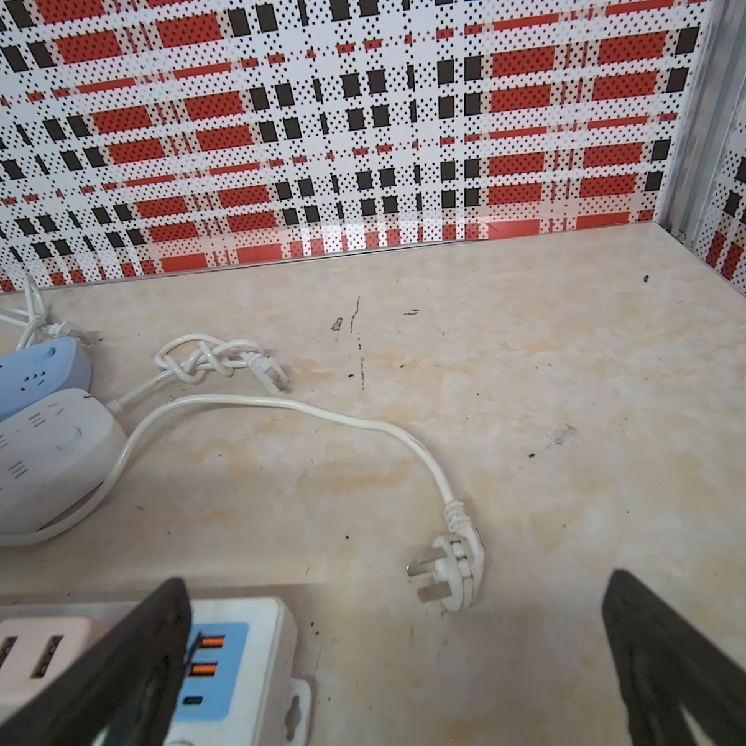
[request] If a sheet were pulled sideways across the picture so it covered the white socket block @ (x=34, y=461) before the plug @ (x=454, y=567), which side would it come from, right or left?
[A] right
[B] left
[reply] B
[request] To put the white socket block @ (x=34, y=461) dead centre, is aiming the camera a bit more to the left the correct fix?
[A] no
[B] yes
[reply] B
